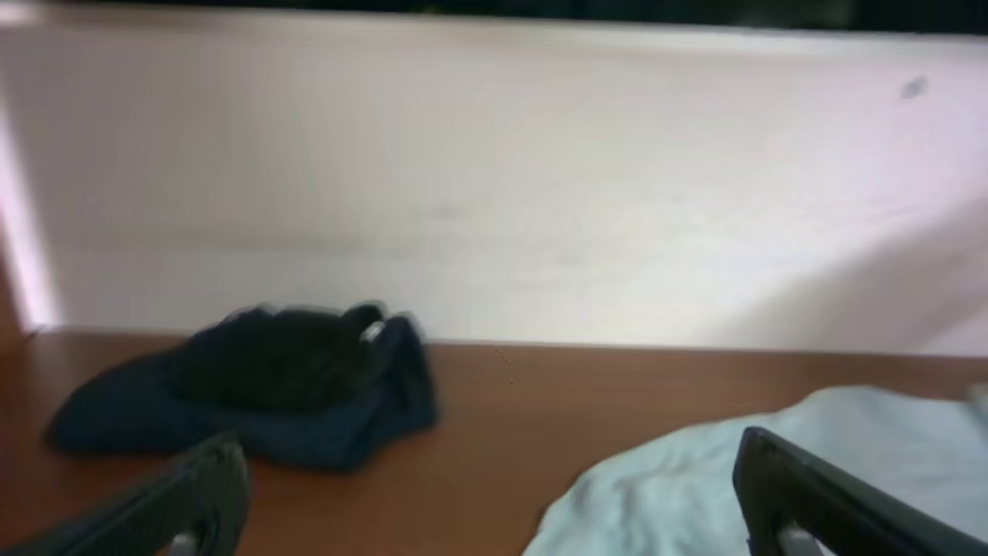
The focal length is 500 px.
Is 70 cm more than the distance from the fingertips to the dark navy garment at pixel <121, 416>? yes
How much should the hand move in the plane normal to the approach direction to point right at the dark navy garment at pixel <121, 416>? left 30.3 cm and down 20.5 cm
